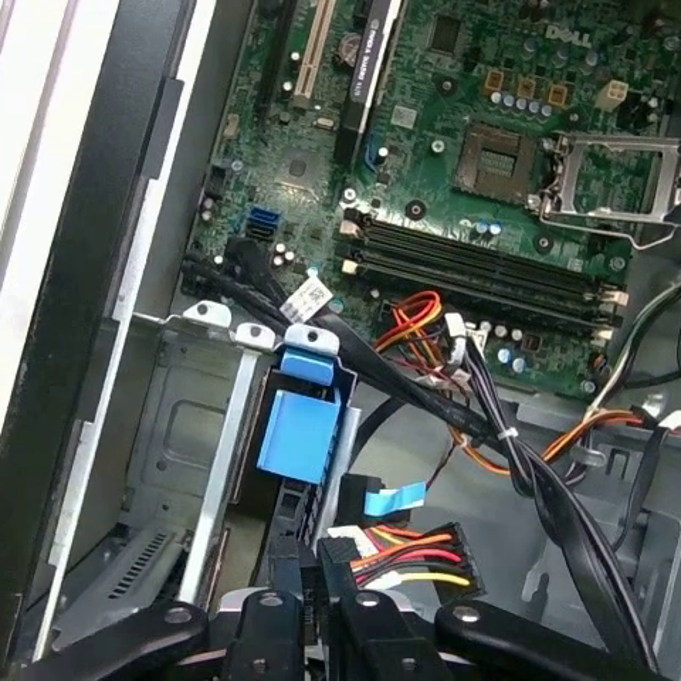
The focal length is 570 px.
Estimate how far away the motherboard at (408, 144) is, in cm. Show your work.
Physical size ≈ 24.5 cm
Edges: (231, 94), (663, 217)
Size in the image = sqrt((663 - 231)^2 + (217 - 94)^2) = 449 px
Depth = focal length * physical size / size in the image = 570 * 24.5 / 449 = 31.1 cm
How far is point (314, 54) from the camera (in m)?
0.310
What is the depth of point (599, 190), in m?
0.318
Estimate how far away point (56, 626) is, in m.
0.190
